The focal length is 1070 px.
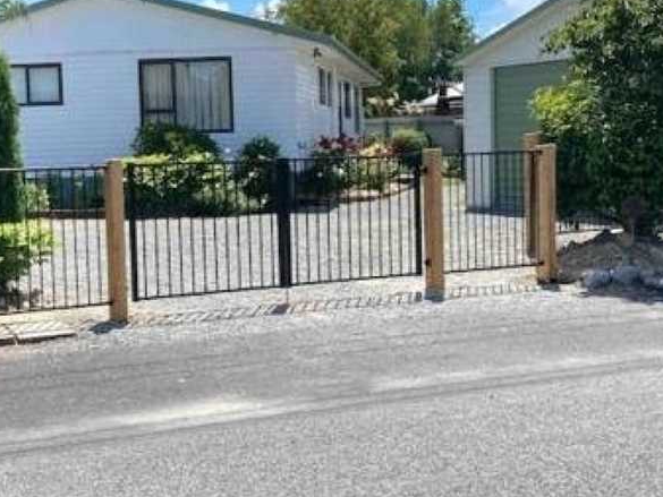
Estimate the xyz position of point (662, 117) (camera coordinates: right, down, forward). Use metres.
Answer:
(3.86, -1.53, 12.56)

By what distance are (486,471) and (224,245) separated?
912 centimetres

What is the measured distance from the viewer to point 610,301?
34.0ft

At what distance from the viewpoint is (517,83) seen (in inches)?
770

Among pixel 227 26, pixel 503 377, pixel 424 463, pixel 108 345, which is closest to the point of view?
pixel 424 463

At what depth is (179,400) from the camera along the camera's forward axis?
22.8ft

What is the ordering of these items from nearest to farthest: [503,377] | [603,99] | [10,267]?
[503,377]
[10,267]
[603,99]

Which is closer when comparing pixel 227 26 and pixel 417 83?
pixel 227 26

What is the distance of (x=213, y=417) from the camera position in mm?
6486

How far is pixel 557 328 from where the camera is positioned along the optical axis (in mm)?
9059

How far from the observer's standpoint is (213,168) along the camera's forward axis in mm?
19510

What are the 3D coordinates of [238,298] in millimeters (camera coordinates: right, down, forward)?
(-934, 500, 10769)

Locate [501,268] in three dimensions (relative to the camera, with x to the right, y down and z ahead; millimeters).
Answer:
(1919, 230, 12155)

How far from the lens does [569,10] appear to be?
59.5 feet

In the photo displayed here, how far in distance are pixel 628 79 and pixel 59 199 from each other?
1113 centimetres

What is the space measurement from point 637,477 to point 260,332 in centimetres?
456

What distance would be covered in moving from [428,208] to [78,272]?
4.30 meters

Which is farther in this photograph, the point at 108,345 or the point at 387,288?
the point at 387,288

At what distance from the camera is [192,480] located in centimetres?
523

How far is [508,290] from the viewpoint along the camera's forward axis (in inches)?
437

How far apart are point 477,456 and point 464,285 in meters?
5.88

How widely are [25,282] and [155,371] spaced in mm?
4522

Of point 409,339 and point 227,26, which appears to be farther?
point 227,26
